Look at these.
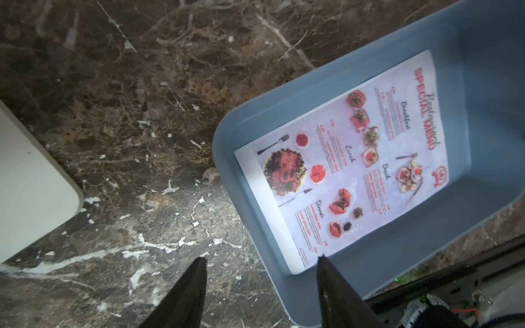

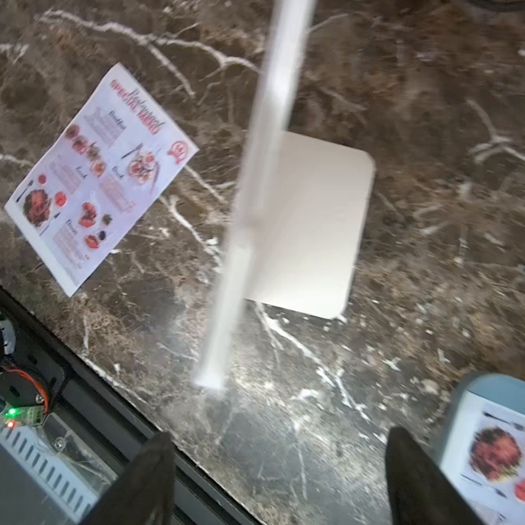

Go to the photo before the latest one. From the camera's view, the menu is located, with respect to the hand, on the right.
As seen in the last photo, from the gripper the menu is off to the left.
